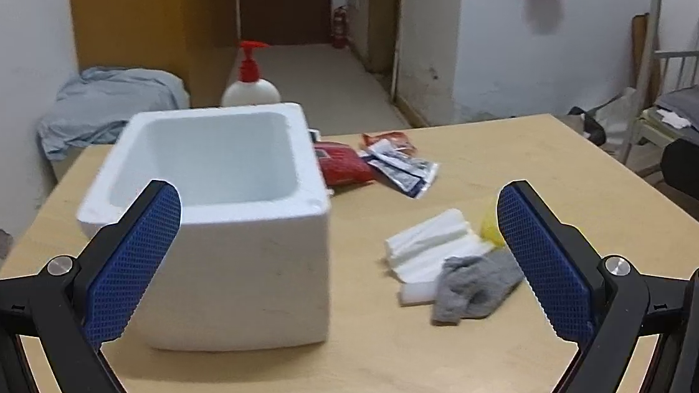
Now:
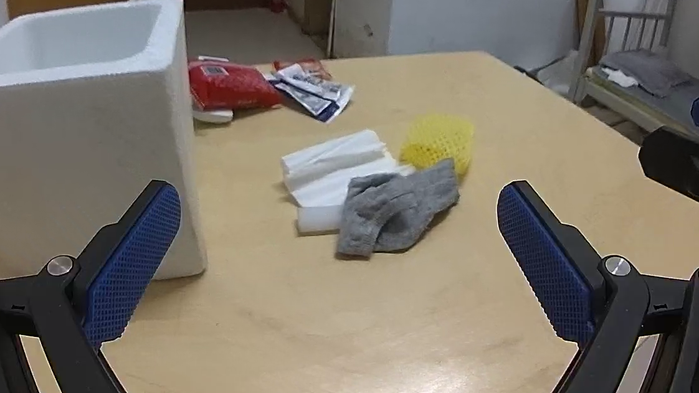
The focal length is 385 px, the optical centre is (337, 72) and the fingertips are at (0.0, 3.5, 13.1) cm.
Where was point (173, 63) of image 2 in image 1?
[328, 204]
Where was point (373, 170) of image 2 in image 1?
[461, 249]
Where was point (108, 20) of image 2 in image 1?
[234, 129]
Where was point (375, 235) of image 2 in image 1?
[464, 306]
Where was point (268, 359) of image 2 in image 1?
out of view
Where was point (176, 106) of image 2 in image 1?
[330, 233]
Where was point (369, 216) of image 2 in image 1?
[460, 291]
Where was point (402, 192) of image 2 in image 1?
[487, 273]
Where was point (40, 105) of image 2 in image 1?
[215, 239]
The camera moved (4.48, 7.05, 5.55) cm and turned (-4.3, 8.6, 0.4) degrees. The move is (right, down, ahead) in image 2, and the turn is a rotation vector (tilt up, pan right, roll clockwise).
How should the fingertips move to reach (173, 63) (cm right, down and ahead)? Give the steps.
Same point in image 1: (328, 204)
Lens distortion: small
Corrected for the turn = (328, 204) rotated by (4.3, -8.6, -0.4) degrees = (271, 174)
Shift in y = 174 - 63 = 111 px
Pixels from centre = 174 - 72 = 102 px
Depth = (focal length · move down - pixels from centre · move ahead) / shift = (385 · 7.05 - 102 · 5.55) / 111 = (2714.25 - 566.1) / 111 = 2148.15 / 111 = 19.4 cm
Right of the camera ≈ -8.8 cm
Down from the camera ≈ -0.5 cm
From the fingertips = (right, down, depth) - fingertips = (-8.8, -0.5, 19.4) - (0.0, 3.5, 13.1) = (-8.8, -4.0, 6.3) cm
Between the fingers? no
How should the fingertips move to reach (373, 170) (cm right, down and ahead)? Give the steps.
Same point in image 1: (461, 249)
Lens distortion: too large to triangulate
Depth ≈ 35.8 cm
Right of the camera ≈ 3.4 cm
Down from the camera ≈ 9.4 cm
From the fingertips = (right, down, depth) - fingertips = (3.4, 9.4, 35.8) - (0.0, 3.5, 13.1) = (3.4, 5.9, 22.7) cm
Between the fingers? no
